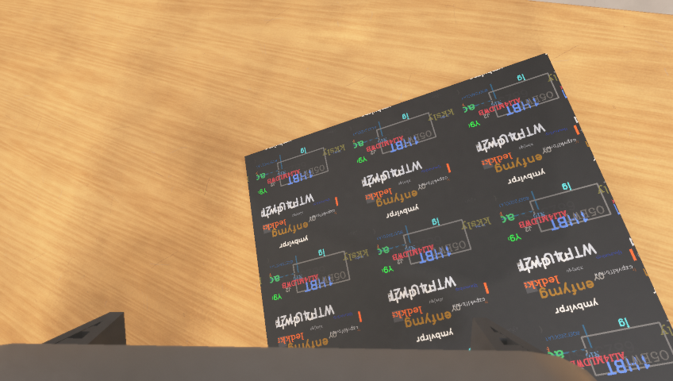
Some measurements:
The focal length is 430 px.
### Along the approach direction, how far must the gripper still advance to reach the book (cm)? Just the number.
5.2

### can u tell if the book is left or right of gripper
right

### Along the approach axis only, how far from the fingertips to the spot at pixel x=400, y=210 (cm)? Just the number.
6.4

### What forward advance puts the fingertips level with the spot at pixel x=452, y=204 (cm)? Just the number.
5.8

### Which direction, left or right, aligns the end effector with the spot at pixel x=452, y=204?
right

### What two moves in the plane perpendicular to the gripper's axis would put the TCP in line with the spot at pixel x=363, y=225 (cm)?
right by 2.4 and up by 1.6

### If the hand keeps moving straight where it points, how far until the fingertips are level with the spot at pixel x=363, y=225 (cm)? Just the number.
6.6

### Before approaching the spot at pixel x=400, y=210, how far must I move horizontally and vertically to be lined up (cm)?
right by 4.0 and up by 2.3

